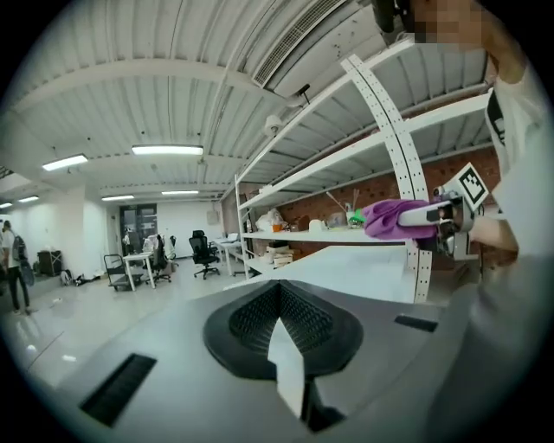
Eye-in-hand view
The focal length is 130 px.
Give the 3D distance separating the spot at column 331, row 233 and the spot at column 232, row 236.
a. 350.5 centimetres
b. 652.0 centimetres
a
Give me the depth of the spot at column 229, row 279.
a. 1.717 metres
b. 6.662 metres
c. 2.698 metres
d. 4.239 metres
c
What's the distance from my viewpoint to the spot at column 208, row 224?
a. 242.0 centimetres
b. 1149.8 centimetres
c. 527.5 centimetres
c
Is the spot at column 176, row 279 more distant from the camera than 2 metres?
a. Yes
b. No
a
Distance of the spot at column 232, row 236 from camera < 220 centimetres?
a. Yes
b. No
b
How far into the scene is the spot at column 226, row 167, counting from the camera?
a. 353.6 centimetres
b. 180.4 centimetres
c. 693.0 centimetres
a
